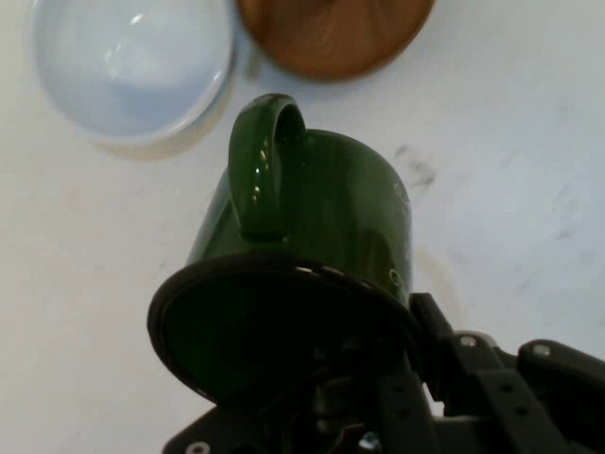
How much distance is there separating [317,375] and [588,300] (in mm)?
331

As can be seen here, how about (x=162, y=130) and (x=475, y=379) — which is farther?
(x=162, y=130)

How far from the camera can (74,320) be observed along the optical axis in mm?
471

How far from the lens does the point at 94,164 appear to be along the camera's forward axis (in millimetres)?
469

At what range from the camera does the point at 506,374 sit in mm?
115

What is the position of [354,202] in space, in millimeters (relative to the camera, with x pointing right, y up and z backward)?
(15, 7, -163)

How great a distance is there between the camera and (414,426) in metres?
0.10

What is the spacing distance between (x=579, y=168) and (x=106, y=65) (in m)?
0.36

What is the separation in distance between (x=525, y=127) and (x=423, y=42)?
9.6 centimetres

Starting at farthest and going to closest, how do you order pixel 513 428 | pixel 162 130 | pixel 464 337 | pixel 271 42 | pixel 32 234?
pixel 32 234 > pixel 271 42 > pixel 162 130 > pixel 464 337 > pixel 513 428

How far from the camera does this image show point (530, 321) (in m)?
0.41

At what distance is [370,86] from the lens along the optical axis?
430 mm

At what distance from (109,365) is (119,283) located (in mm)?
67

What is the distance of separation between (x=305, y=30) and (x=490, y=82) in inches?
5.54

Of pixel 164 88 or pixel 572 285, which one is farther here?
pixel 164 88

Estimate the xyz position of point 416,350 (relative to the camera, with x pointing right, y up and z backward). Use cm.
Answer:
(3.0, -3.2, -15.0)

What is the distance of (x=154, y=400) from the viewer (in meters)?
0.46

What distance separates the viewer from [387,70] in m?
0.43

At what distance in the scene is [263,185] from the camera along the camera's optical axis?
132mm

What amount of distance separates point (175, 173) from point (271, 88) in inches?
4.02

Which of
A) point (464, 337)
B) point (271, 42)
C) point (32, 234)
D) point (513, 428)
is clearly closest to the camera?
point (513, 428)

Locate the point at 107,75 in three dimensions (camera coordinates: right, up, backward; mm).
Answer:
(-154, 119, -453)

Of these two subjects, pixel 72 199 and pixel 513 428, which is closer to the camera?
pixel 513 428
